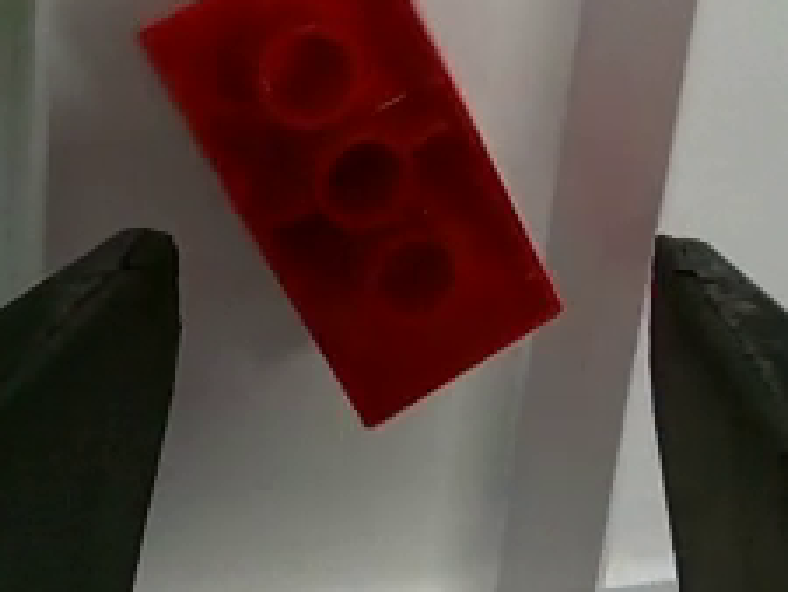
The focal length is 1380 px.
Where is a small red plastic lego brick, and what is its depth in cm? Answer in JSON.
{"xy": [316, 92], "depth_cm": 16.9}
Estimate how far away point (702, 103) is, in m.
0.22
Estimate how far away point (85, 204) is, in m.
0.19
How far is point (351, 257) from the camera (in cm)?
17.6
